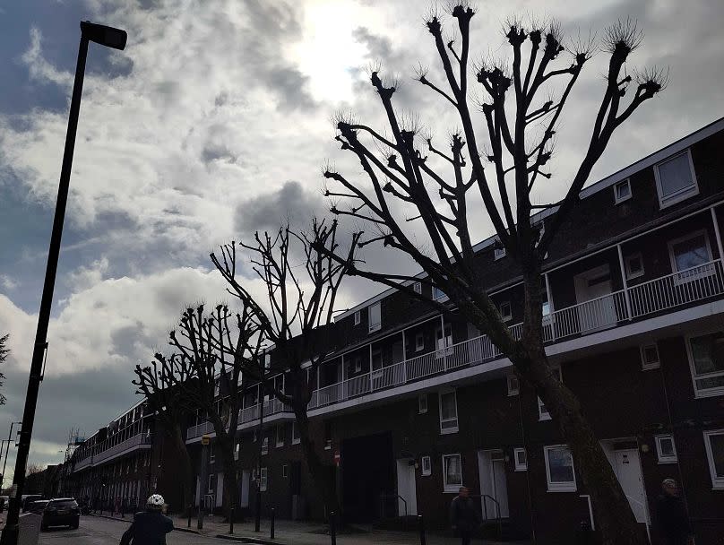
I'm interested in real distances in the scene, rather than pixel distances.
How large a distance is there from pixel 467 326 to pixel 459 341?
2.09 ft

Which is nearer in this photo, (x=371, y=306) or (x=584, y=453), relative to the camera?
(x=584, y=453)

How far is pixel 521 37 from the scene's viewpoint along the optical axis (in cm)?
1195

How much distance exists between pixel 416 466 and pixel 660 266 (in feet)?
39.8

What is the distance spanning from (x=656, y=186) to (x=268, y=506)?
91.9 ft

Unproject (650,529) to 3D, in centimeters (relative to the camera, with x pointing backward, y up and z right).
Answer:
(-1586, -653, 733)

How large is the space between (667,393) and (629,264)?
4020mm

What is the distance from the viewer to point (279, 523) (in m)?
29.1

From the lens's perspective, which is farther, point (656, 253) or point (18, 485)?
point (656, 253)

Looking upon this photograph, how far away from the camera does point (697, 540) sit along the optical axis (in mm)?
14750

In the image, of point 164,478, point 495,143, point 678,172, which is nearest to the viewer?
point 495,143

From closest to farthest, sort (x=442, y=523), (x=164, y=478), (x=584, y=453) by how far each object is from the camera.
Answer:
(x=584, y=453)
(x=442, y=523)
(x=164, y=478)

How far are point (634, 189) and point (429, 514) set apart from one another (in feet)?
44.1

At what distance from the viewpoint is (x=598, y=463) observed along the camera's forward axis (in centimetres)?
991

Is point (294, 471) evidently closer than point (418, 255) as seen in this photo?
No

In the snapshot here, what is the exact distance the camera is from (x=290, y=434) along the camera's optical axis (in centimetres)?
3531

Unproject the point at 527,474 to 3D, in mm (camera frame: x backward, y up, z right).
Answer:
(-19312, -6259, 5121)

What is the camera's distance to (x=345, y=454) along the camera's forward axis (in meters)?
29.9

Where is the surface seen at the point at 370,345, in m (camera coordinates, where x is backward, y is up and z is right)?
(-27.78, -3.25, 0.38)

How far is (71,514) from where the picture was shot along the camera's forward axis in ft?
97.3

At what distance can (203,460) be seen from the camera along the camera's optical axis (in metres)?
28.2

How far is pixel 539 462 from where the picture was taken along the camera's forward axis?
1898cm

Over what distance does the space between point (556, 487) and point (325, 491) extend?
313 inches
